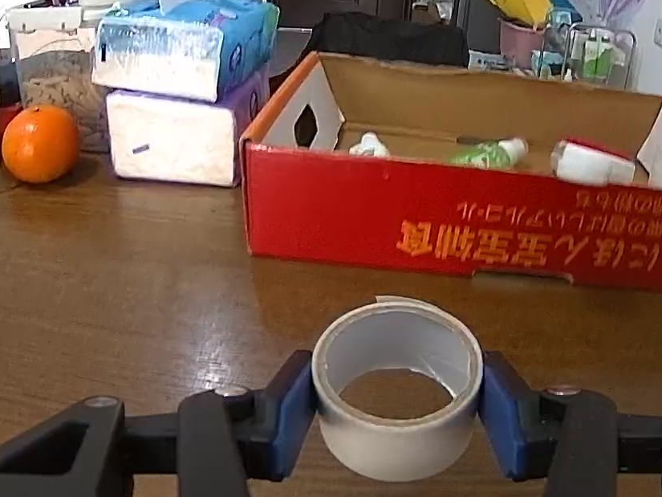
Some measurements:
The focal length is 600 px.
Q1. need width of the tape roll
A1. 3.8 centimetres

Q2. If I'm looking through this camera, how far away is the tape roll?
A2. 15.7 centimetres

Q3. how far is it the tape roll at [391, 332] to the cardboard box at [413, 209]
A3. 16.7 centimetres

